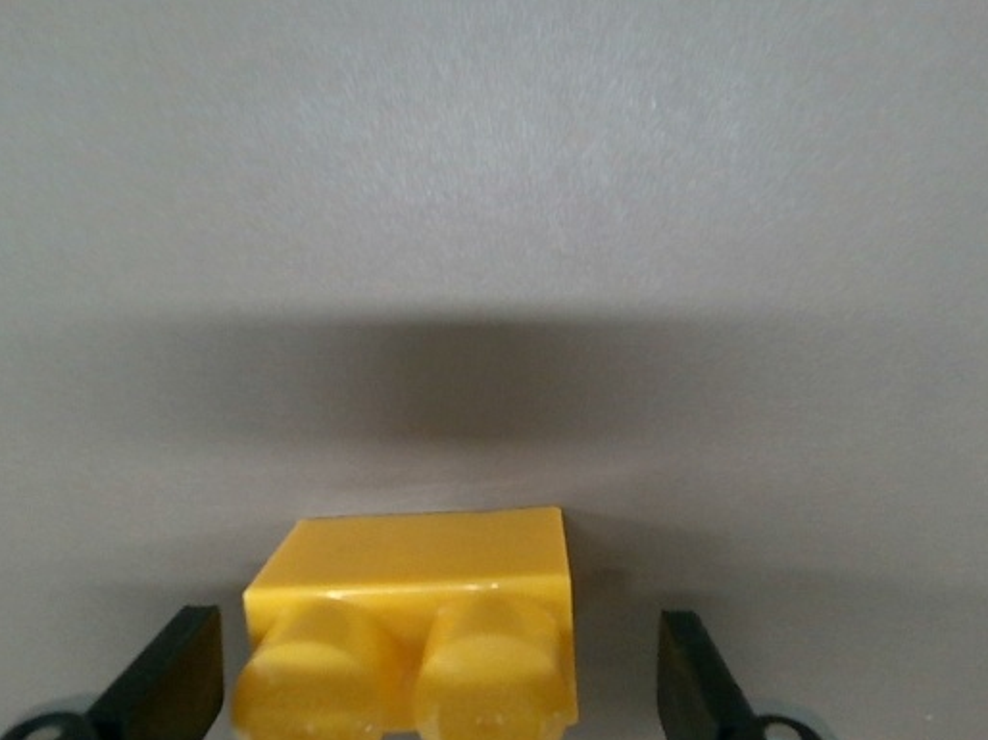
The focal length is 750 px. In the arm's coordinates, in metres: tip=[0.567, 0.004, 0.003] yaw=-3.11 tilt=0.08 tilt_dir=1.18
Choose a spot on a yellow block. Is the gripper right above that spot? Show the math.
Yellow block: at (408, 644)
Going straight down, the gripper lands at: (443, 626)
Gap right in the picture ≈ -0.005 m
Gap up in the picture ≈ 0.009 m, after correcting for the viewing angle (in raw pixels, the point is below the landing spot)
Picture right, in the arm's axes = (cos(yaw), sin(yaw)) = (cos(-3.11), sin(-3.11)) = (-1.000, -0.032)
Picture up, in the arm's axes = (-sin(yaw), cos(yaw)) = (0.032, -1.000)
Move = gap right × picture right + gap up × picture up = -0.005 × (-1.000, -0.032) + 0.009 × (0.032, -1.000) = (0.005, -0.009) m
New position = tip + move = (0.567, 0.004) + (0.005, -0.009) = (0.572, -0.005) m
Distance to move = √(0.005² + (-0.009)²) = 0.010 m
Lined up (within 0.02 m)? 0.010 < 0.02, so yes
